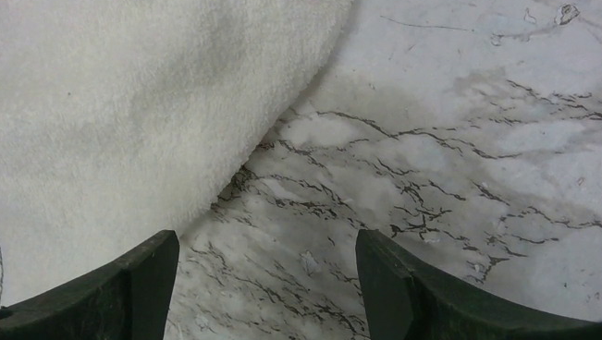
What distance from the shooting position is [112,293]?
8.8cm

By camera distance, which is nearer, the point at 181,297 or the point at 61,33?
the point at 61,33

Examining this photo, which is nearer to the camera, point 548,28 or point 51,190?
point 548,28

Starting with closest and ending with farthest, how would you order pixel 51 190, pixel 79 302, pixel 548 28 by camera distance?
pixel 79 302 → pixel 548 28 → pixel 51 190

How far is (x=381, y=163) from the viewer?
178 mm

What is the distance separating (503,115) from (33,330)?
169 millimetres

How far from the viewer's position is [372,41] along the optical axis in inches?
6.96

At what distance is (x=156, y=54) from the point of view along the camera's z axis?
16.4cm

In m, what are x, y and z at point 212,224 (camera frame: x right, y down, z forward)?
(-0.045, 0.028, 0.201)

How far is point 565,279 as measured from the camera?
16.1cm

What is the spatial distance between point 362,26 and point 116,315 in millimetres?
148

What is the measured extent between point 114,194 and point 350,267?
11.8 cm

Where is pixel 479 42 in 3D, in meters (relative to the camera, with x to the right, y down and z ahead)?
(0.072, -0.051, 0.166)

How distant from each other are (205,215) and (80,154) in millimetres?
65

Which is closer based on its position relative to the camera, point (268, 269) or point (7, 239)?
point (268, 269)

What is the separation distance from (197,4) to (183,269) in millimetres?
129

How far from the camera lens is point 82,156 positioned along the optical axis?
0.599 feet

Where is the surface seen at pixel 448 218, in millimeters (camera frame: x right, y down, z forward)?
(62, 21, 172)

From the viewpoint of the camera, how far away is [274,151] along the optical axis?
19.1cm

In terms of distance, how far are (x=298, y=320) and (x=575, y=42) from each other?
6.47 inches

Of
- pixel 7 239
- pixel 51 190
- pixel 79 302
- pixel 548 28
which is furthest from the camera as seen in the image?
pixel 7 239

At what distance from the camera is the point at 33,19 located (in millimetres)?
176

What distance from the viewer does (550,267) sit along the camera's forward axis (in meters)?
0.162
